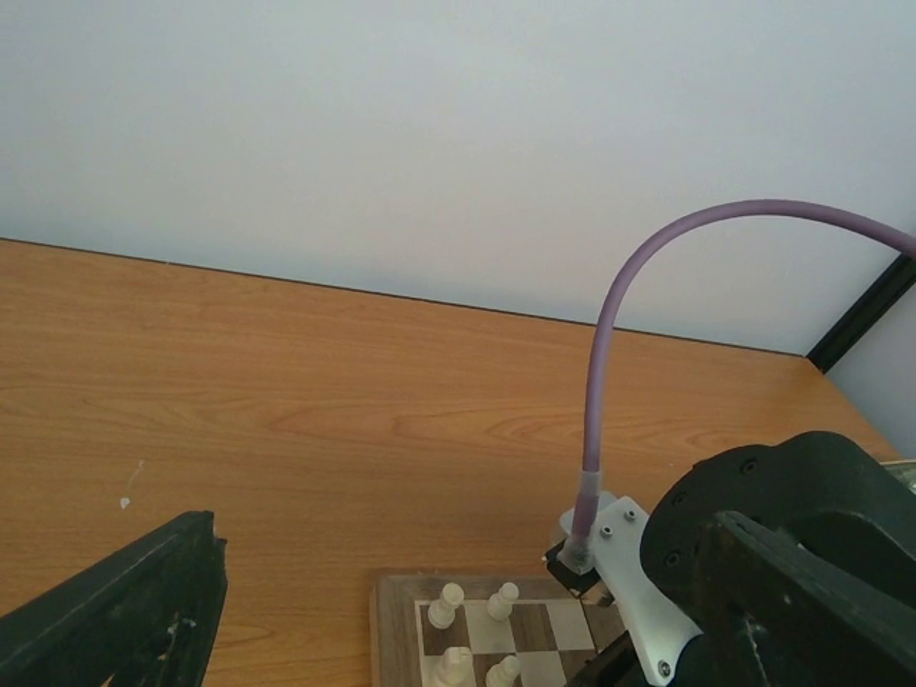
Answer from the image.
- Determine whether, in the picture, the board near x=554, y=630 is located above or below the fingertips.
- below
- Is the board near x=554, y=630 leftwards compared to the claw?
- no
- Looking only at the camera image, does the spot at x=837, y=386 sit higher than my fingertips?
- yes
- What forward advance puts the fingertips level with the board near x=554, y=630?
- 185 mm
